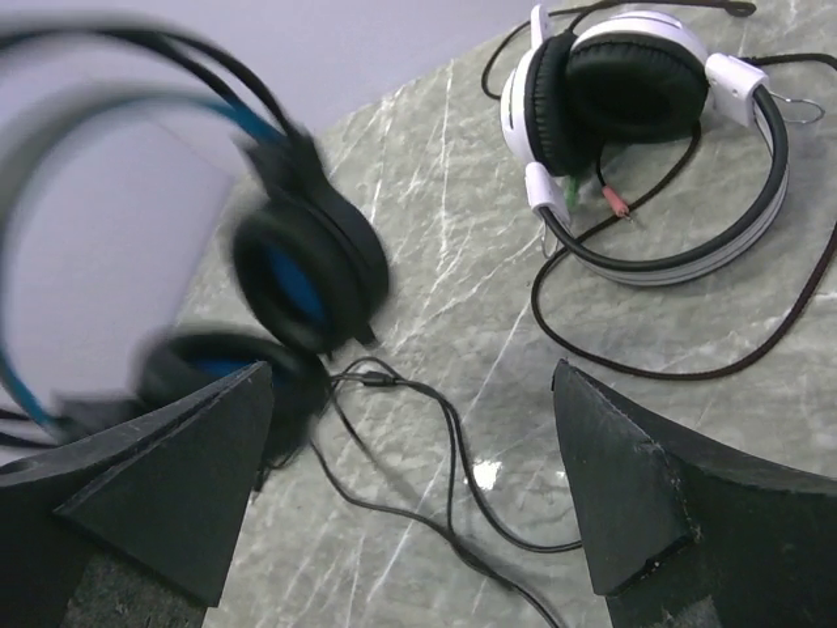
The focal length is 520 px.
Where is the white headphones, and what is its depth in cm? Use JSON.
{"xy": [632, 81], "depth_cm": 33.3}
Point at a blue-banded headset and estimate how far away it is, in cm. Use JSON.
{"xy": [309, 258], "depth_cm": 24.5}
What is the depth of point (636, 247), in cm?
36.1
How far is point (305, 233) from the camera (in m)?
0.245
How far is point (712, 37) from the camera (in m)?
0.397
